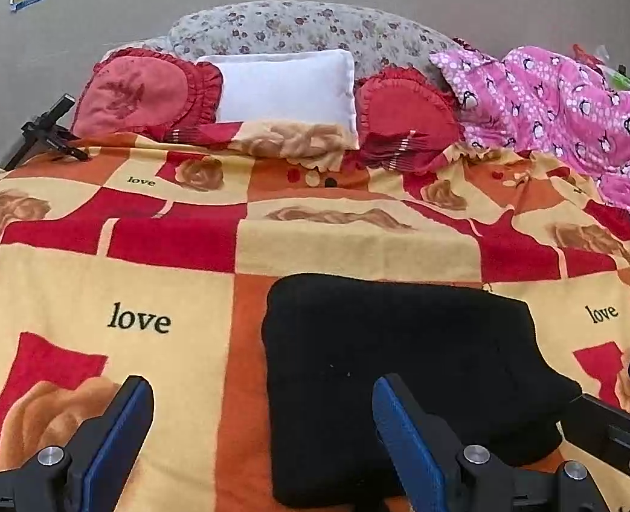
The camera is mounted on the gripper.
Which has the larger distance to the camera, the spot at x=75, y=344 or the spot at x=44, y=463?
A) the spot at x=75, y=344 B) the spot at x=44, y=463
A
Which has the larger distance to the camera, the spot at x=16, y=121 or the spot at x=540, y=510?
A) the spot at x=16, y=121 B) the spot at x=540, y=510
A
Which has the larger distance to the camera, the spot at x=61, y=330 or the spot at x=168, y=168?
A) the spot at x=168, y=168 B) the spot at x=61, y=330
A
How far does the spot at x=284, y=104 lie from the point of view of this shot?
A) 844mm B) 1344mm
A
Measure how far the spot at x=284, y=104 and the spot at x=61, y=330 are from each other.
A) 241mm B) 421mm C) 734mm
C
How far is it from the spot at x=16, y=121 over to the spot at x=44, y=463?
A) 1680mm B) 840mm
A
